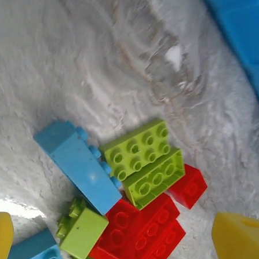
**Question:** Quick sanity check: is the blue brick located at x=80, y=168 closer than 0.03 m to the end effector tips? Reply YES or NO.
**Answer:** NO

